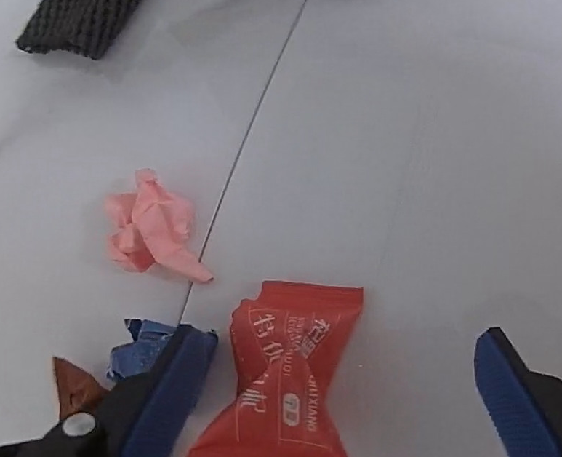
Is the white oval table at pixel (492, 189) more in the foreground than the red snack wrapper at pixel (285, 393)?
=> no
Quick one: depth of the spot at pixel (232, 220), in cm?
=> 18.6 cm
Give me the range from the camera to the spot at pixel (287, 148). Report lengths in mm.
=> 189 mm
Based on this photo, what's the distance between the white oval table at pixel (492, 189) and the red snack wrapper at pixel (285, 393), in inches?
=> 4.3 in
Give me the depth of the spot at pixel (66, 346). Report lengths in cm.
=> 19.0 cm
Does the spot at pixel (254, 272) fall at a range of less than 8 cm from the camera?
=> no
